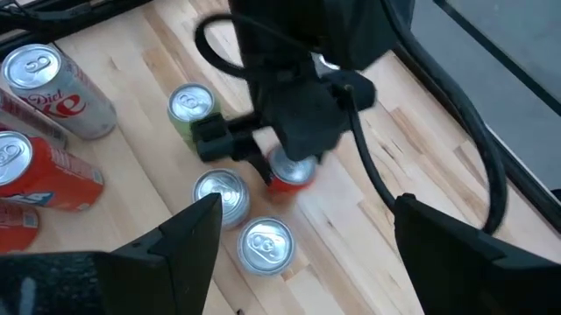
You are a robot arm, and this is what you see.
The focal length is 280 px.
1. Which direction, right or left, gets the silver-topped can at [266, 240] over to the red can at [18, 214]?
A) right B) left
B) left
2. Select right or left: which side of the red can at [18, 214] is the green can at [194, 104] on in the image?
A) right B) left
A) right
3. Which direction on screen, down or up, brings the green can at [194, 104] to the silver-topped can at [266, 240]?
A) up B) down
B) down
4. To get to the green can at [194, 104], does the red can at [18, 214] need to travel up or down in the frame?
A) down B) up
B) up
